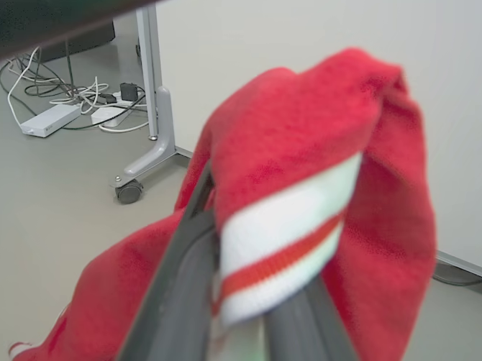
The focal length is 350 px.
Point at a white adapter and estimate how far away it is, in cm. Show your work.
Location: (60, 113)
Opposite edges: (26, 134), (78, 105)
Size in the image = sqrt((78 - 26)**2 + (134 - 105)**2) = 60 px
Physical size ~ 20.9 cm
Depth = focal length * physical size / size in the image = 350 * 20.9 / 60 = 121.9 cm
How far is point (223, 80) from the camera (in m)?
0.770
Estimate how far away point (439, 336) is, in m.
0.597
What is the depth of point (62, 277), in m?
0.689
